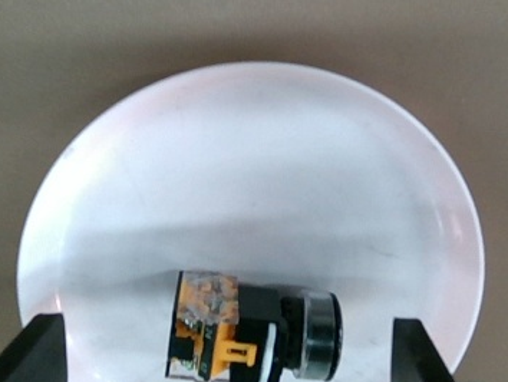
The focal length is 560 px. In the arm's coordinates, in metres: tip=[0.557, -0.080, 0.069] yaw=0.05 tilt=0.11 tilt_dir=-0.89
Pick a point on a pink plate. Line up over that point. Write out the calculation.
Pink plate: at (254, 171)
Spot straight below the gripper: (231, 236)
Gap right in the image ≈ 0.009 m
Gap up in the image ≈ 0.029 m
Image right, in the arm's axes = (cos(yaw), sin(yaw)) = (cos(0.05), sin(0.05)) = (0.999, 0.050)
Image up, in the arm's axes = (-sin(yaw), cos(yaw)) = (-0.050, 0.999)
Move = gap right × image right + gap up × image up = 0.009 × (0.999, 0.050) + 0.029 × (-0.050, 0.999) = (0.008, 0.029) m
Target = tip + move = (0.557, -0.080) + (0.008, 0.029) = (0.565, -0.051) m
Length of the move = √(0.008² + 0.029²) = 0.030 m
Lined up before the move (within 0.02 m)? 0.030 ≥ 0.02, so no
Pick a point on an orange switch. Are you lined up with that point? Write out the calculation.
Orange switch: at (254, 335)
Spot straight below the gripper: (231, 236)
Gap right in the image ≈ 0.008 m
Gap up in the image ≈ -0.026 m
Image right, in the arm's axes = (cos(yaw), sin(yaw)) = (cos(0.05), sin(0.05)) = (0.999, 0.050)
Image up, in the arm's axes = (-sin(yaw), cos(yaw)) = (-0.050, 0.999)
Move = gap right × image right + gap up × image up = 0.008 × (0.999, 0.050) + (-0.026) × (-0.050, 0.999) = (0.009, -0.026) m
Target = tip + move = (0.557, -0.080) + (0.009, -0.026) = (0.566, -0.106) m
Length of the move = √(0.009² + (-0.026)²) = 0.028 m
Lined up (within 0.02 m)? 0.028 ≥ 0.02, so no
